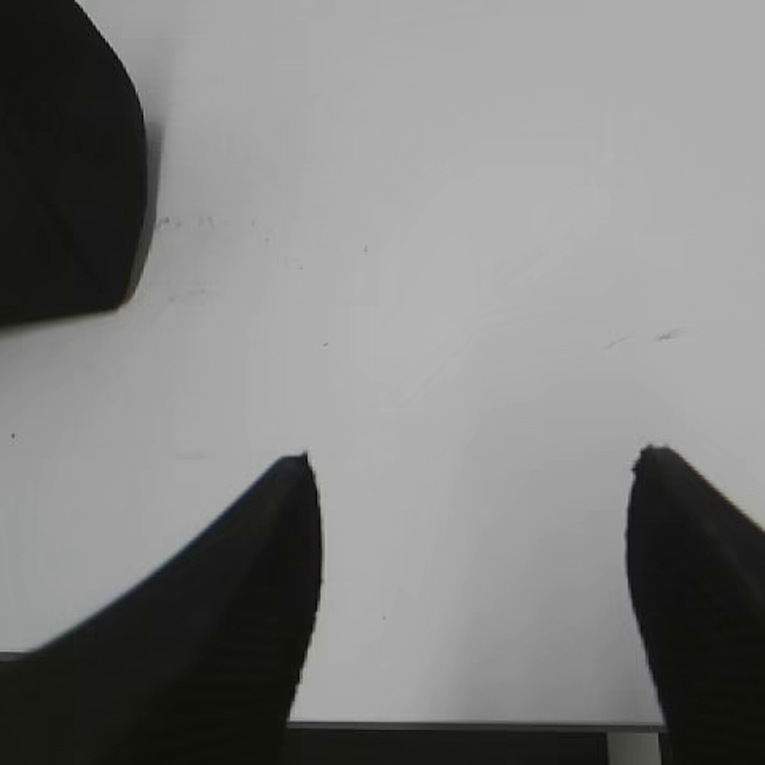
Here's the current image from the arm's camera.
**Question:** Operator question: is the bag at (42, 160) on the right of the gripper?
**Answer:** nope

**Question:** How far ahead along the tool axis is the bag at (42, 160) from the TCP?
**Answer:** 25.5 centimeters

